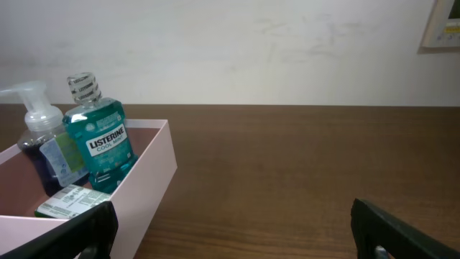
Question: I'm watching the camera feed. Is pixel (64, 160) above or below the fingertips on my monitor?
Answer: Above.

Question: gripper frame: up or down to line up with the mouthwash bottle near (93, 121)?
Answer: Down.

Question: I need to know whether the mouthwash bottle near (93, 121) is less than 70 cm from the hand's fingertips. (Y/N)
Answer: Y.

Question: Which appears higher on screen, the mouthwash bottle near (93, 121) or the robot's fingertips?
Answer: The mouthwash bottle near (93, 121).

